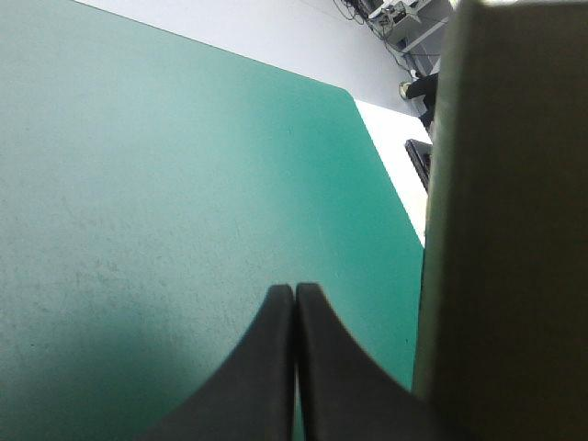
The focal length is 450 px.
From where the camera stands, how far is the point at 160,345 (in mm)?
411

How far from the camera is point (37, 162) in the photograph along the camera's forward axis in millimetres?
406

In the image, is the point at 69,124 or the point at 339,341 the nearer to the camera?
the point at 339,341

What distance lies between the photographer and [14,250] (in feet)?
1.182

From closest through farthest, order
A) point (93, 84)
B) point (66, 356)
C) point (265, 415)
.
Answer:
point (265, 415) → point (66, 356) → point (93, 84)

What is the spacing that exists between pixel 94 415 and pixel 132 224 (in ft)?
0.561

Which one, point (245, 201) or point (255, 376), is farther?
point (245, 201)

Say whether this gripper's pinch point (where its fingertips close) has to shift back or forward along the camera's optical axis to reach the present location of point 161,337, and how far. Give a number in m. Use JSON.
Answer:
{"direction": "forward", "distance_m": 0.295}

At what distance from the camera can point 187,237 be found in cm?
48.7

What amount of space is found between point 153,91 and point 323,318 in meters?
0.509

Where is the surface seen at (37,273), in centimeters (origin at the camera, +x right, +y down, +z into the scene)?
(-20.1, 6.0, 36.5)

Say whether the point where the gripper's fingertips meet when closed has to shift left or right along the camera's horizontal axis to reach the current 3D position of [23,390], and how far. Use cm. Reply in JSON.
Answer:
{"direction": "left", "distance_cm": 19.0}

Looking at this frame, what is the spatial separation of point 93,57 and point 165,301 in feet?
0.918

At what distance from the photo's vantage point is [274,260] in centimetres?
56.7

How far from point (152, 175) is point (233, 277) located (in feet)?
0.468

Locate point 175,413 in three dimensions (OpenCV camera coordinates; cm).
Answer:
(-1.6, 3.1, 6.5)

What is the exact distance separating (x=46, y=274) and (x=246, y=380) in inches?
13.87

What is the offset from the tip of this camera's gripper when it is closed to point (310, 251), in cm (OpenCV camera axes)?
(2.6, 4.2, 50.8)

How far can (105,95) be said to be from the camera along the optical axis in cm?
49.2

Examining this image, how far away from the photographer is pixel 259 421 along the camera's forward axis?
62mm

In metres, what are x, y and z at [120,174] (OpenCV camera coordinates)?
(-0.172, -0.024, 0.463)

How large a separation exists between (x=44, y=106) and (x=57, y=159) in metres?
0.056

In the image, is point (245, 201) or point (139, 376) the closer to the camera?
point (139, 376)

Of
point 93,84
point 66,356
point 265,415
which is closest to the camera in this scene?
point 265,415

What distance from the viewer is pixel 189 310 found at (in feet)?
1.471

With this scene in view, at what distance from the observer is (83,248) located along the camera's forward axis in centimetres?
40.2

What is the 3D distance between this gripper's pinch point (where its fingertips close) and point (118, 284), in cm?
33.2
